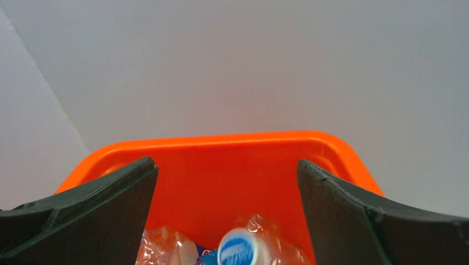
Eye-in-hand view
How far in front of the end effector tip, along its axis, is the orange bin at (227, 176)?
About 6.8 cm, forward only.
